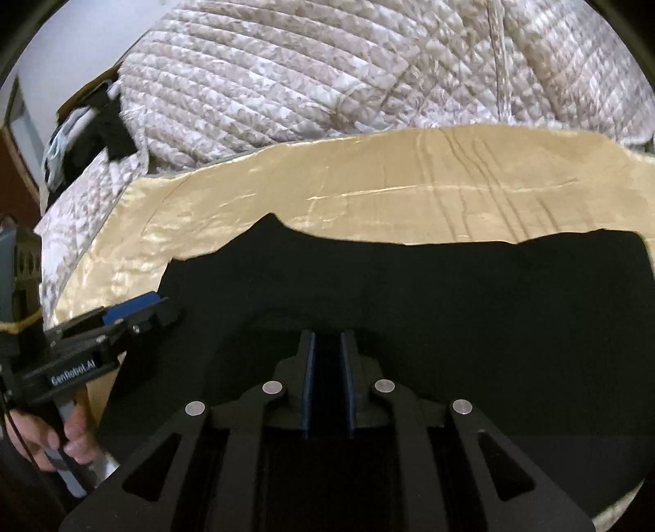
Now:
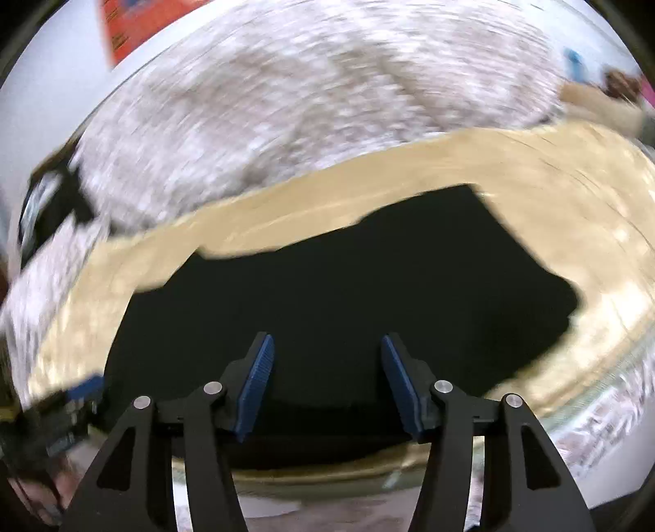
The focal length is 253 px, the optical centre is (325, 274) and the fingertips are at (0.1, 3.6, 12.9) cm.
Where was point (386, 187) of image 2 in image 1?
[528, 183]
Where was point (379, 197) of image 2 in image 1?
[524, 196]
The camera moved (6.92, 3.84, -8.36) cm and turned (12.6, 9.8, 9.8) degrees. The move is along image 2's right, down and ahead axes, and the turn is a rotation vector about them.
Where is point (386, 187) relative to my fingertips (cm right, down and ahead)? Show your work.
Same point in image 1: (528, 183)
Lens distortion: too large to triangulate
Estimated depth: about 30.8 cm
Right of the camera: about 7.9 cm
Down from the camera: about -11.4 cm
From the fingertips = (right, down, depth) - fingertips = (7.9, -11.4, 30.8) - (0.1, 3.6, 12.9) = (7.8, -15.0, 17.9) cm
If I closed now, would that point be between the fingertips? no
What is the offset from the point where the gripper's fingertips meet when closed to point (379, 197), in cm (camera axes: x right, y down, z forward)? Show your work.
Same point in image 1: (524, 196)
Lens distortion: too large to triangulate
Estimated depth: about 29.4 cm
Right of the camera: about 6.5 cm
Down from the camera: about -9.4 cm
From the fingertips = (right, down, depth) - fingertips = (6.5, -9.4, 29.4) - (0.1, 3.6, 12.9) = (6.4, -13.0, 16.5) cm
If I closed now, would that point be between the fingertips? no
